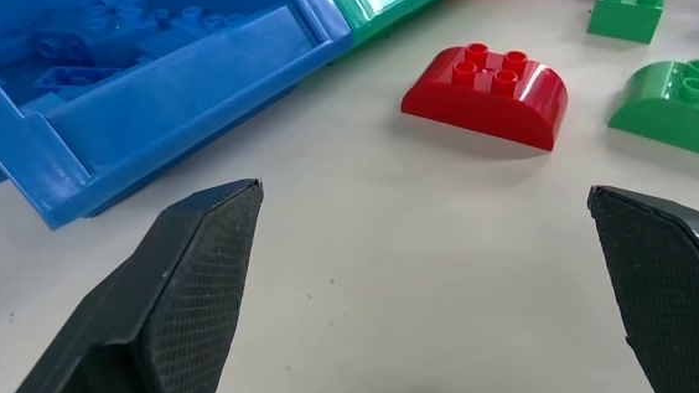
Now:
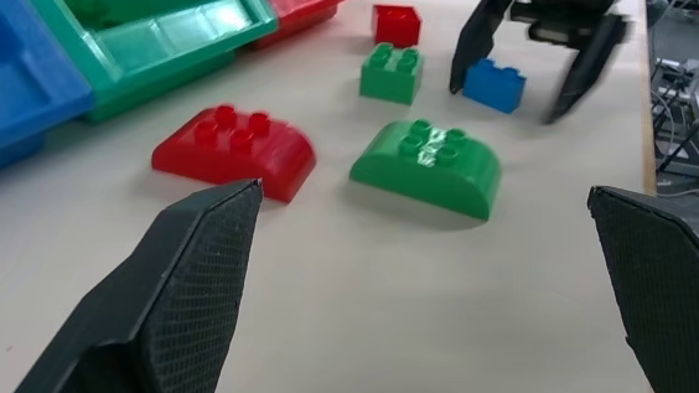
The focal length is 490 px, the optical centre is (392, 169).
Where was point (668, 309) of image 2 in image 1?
on the gripper
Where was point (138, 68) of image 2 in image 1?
[386, 6]
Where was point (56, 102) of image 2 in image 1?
[325, 42]
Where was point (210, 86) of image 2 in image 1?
[427, 24]
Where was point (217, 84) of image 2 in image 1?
[434, 22]
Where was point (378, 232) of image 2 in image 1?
[659, 187]
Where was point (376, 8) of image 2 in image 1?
out of view
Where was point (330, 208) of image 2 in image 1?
[597, 158]
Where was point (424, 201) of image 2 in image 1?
out of view
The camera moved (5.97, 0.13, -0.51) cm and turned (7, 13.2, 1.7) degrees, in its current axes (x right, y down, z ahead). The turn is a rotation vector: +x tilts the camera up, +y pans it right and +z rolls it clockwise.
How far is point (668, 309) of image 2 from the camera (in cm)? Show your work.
Match in image 1: it moves with the camera, so can't triangulate
Depth by eye ≈ 7.4 cm
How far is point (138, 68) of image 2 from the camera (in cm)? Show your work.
Match in image 1: (386, 6)
Lens distortion: small
Corrected for the turn = (386, 6) rotated by (-7, -13.2, -1.7) degrees = (269, 68)
Shift in x = 269 - 138 = 131 px
Pixels from centre = 269 - 392 = -123 px
Depth = (focal length × move right - pixels from centre × move ahead) / shift = (490 × 5.97 - (-123) × (-0.51)) / 131 = (2925.3 - 62.73) / 131 = 2862.57 / 131 = 21.9 cm
